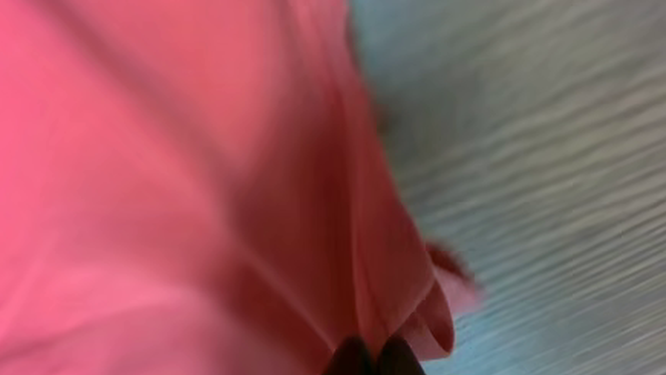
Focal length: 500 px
Operator: Tell me the distance from the viewpoint to the surface at x=411, y=118. Answer in cm.
Robot: I'd estimate 22.9 cm.
Operator: Tell me the distance from the viewpoint to the surface at x=259, y=61. Answer in cm.
Robot: I'd estimate 22.1 cm.
Operator: Tell me the distance from the viewpoint to the surface at x=121, y=31. Answer in cm.
Robot: I'd estimate 21.9 cm.
